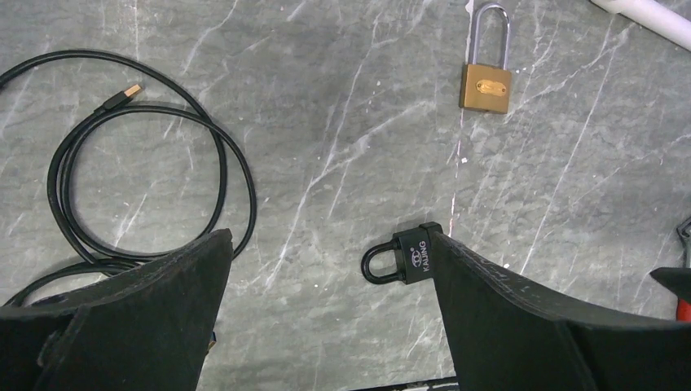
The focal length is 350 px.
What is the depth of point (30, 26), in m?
0.259
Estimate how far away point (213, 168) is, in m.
0.308
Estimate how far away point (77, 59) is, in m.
0.270
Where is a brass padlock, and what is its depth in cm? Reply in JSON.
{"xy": [486, 87], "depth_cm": 36.8}
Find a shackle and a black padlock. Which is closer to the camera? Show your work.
Shackle: pixel (507, 22), depth ≈ 38.6 cm
Black padlock: pixel (409, 244), depth ≈ 35.0 cm
Compare the depths: 35.0 < 38.6
Answer: black padlock
